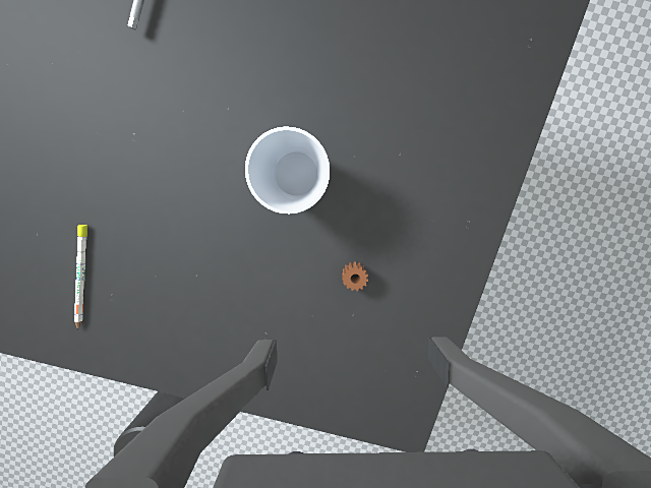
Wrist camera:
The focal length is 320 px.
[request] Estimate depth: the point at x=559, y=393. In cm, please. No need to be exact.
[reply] approximately 114 cm
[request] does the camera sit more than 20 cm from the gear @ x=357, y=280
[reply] yes
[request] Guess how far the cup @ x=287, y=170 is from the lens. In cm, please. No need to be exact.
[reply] approximately 36 cm
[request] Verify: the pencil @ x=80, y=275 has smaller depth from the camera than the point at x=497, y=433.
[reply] yes
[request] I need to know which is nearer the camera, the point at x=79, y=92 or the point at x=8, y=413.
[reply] the point at x=79, y=92
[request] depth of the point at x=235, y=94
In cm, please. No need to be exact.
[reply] approximately 35 cm
